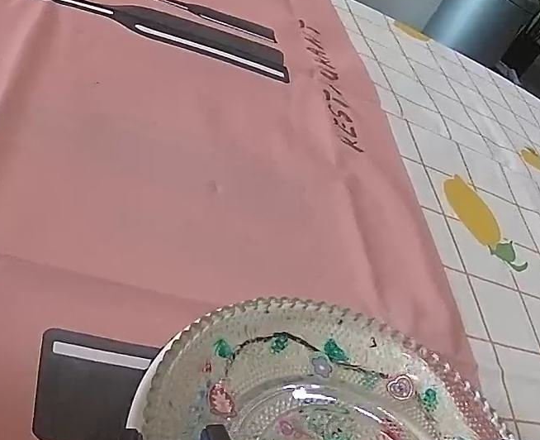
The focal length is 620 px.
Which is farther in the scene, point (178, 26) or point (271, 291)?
point (178, 26)

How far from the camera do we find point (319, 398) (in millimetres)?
208

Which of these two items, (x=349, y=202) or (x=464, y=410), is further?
(x=349, y=202)

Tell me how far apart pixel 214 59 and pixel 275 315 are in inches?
8.25

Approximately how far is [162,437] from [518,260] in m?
0.303

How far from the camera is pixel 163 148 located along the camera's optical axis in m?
0.290

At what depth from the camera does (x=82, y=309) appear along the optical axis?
207mm

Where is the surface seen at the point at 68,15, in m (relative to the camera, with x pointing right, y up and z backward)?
(-0.115, 0.124, -0.338)

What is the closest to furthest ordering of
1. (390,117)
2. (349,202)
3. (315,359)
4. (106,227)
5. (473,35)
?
(315,359), (106,227), (349,202), (390,117), (473,35)

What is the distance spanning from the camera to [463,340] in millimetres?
301

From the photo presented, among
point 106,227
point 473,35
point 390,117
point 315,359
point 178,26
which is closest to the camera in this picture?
point 315,359

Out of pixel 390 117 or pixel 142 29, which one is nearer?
pixel 142 29

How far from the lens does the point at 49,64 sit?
0.973ft

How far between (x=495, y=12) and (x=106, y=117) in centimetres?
156.8

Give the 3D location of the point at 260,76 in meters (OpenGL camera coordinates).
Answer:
(-0.004, 0.091, -0.384)

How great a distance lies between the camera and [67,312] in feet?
0.668

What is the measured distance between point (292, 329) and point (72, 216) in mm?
97

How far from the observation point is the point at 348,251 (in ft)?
0.992

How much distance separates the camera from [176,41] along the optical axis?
369mm

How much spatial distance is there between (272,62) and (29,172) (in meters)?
0.210

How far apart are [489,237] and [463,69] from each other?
285mm

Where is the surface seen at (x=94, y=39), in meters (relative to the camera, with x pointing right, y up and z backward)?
(-0.097, 0.105, -0.332)

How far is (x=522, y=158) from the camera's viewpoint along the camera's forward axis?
20.49 inches
